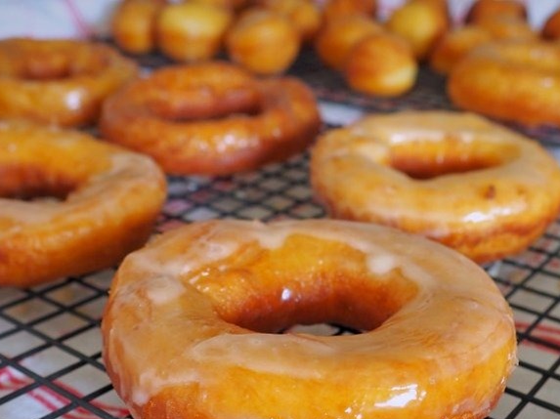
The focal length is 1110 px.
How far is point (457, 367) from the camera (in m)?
0.257
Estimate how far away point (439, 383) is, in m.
0.254
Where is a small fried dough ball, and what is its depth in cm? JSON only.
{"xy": [263, 41], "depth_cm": 51.1}
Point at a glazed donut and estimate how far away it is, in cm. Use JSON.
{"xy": [301, 378], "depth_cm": 25.1}
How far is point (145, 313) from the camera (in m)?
0.272
